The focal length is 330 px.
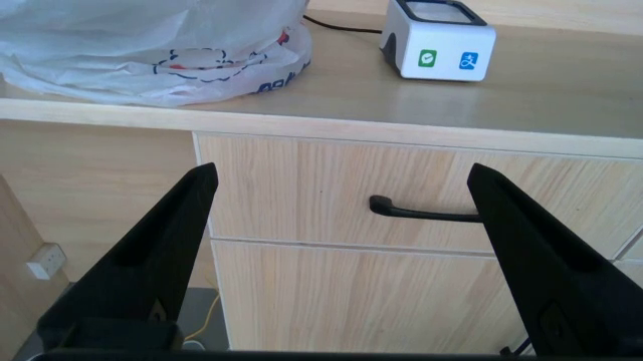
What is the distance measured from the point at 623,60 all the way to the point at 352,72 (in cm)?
39.6

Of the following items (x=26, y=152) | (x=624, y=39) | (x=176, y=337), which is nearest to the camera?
(x=176, y=337)

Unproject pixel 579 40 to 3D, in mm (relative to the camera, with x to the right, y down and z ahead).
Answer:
(416, -231, 503)

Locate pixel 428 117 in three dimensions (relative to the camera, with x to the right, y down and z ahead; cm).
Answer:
(9.6, -5.9, 27.8)

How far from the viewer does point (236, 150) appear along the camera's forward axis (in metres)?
0.29

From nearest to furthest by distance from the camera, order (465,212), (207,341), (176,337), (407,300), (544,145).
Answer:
(176,337)
(544,145)
(465,212)
(407,300)
(207,341)

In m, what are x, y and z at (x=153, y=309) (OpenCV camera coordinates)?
(-0.038, 0.029, 0.076)

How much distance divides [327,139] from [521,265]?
20.0cm

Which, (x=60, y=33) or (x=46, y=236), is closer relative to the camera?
(x=60, y=33)

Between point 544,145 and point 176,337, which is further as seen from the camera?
point 544,145

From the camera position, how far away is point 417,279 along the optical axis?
15.80 inches

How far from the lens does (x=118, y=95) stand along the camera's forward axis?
257 mm

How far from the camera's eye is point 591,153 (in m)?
0.28

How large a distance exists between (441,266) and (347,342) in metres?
0.21

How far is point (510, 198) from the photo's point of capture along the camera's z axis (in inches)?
4.18

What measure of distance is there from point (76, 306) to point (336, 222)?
0.944 ft

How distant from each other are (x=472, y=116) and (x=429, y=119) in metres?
0.04

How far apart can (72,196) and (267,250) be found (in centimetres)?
83.9

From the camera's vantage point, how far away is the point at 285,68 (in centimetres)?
29.7

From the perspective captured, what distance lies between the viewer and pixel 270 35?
10.71 inches

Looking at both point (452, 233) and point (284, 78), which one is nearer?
point (284, 78)

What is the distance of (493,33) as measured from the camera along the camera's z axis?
32.4cm

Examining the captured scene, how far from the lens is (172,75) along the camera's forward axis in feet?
0.82
